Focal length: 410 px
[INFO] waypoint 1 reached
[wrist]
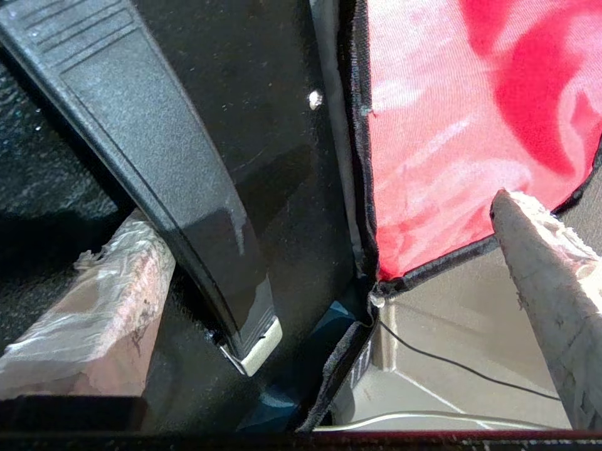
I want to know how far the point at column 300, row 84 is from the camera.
16 cm
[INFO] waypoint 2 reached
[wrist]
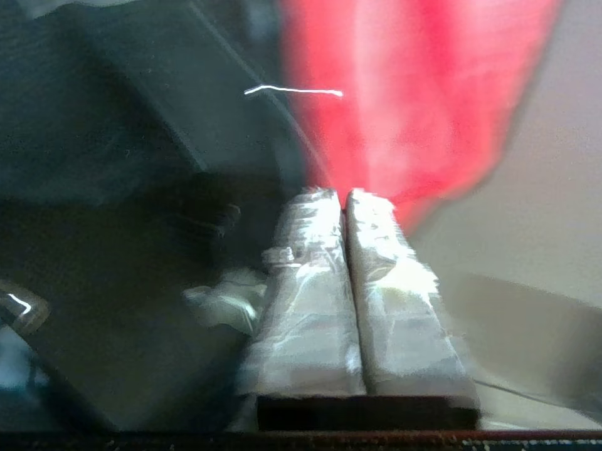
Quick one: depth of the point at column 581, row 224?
33 cm
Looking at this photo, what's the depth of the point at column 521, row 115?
31 cm
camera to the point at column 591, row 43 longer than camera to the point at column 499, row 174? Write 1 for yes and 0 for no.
0
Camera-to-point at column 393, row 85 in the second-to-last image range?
20 cm
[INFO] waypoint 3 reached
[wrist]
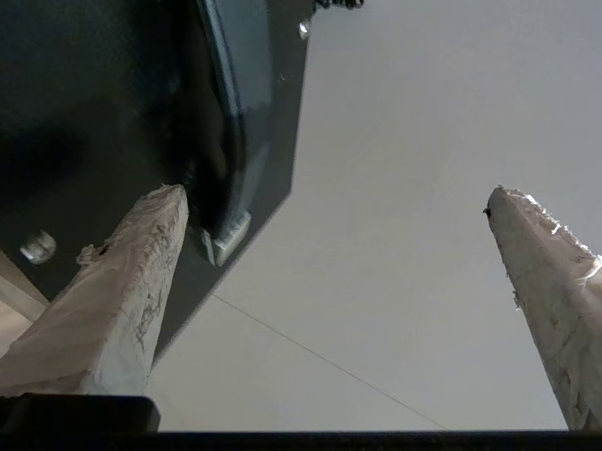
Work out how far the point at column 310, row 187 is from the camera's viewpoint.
46 cm
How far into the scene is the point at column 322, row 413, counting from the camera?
50 cm
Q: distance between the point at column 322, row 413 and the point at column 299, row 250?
21 cm
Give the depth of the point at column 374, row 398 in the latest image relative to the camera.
47 cm
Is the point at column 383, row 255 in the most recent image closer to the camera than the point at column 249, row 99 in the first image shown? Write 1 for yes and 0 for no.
0
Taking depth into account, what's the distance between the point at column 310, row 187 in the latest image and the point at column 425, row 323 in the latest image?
20 cm
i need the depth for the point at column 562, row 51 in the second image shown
27 cm
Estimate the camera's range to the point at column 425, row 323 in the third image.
44 cm
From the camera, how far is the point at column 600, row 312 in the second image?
37 cm
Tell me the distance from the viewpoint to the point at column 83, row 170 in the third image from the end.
11 cm
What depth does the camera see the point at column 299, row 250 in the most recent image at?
48 cm
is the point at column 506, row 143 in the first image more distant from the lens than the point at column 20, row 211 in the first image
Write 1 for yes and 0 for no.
1
